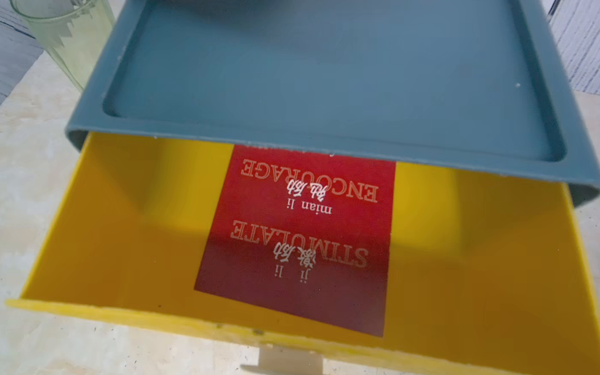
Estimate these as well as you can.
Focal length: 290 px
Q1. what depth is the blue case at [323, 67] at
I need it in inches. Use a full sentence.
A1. The blue case at [323, 67] appears at a camera distance of 5.1 inches.

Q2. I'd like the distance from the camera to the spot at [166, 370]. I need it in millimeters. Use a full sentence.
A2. The spot at [166, 370] appears at a camera distance of 244 millimeters.

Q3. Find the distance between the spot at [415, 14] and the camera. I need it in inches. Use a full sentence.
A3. The spot at [415, 14] is at a depth of 5.9 inches.

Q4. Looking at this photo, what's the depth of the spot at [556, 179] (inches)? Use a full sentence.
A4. Along the camera's viewing axis, the spot at [556, 179] is 4.2 inches out.

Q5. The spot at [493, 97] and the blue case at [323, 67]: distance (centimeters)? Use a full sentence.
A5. Taking depth into account, the spot at [493, 97] and the blue case at [323, 67] are 6.6 centimeters apart.

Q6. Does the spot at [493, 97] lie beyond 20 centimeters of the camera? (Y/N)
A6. N.

